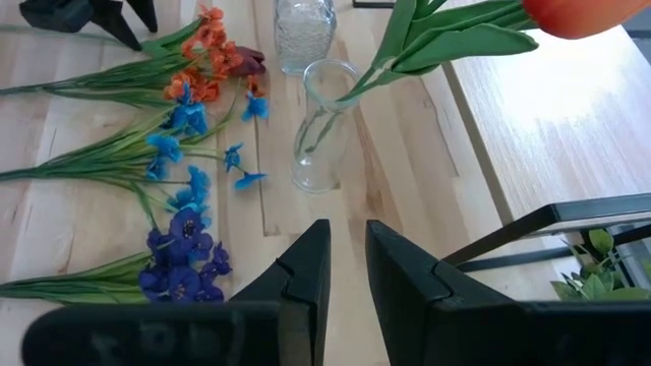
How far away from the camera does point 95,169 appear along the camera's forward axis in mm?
327

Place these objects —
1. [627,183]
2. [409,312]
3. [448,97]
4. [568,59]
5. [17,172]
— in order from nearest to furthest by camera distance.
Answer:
[409,312], [627,183], [568,59], [17,172], [448,97]

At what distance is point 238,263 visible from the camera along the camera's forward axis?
0.315 m

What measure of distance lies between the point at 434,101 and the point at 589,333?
0.436 m

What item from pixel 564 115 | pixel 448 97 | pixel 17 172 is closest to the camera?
pixel 564 115

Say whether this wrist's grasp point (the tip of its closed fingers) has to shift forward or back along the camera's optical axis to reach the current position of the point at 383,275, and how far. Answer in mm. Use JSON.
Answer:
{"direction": "back", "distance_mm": 24}

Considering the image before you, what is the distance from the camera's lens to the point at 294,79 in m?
0.420

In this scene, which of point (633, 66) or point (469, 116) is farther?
point (633, 66)

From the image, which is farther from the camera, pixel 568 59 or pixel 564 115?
pixel 568 59

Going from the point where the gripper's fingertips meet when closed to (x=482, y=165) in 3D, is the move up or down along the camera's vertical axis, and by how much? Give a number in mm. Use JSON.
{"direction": "up", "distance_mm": 29}

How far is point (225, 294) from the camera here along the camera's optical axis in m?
0.302

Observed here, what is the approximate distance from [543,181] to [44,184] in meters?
0.437

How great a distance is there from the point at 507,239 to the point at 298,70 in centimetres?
30.2

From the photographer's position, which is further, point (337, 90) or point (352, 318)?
point (352, 318)

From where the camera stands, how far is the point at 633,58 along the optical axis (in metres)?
0.293

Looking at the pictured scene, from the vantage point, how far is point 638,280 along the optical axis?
0.942ft

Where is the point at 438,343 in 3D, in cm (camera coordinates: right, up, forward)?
(2.0, -2.8, 5.6)

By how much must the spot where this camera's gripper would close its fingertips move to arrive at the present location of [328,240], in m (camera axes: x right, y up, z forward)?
(-0.009, 0.002, -0.021)

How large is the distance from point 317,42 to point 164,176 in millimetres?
217

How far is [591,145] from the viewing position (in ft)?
0.795

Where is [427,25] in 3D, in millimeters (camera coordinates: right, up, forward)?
(51, 76, 161)

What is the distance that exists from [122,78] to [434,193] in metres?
0.377

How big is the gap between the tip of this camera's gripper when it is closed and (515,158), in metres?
0.176

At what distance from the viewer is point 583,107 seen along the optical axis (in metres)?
0.259

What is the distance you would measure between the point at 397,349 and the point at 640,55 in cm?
37.9

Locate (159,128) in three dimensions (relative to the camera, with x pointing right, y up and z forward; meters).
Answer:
(-0.175, 0.055, 0.352)

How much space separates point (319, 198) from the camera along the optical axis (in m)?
0.355
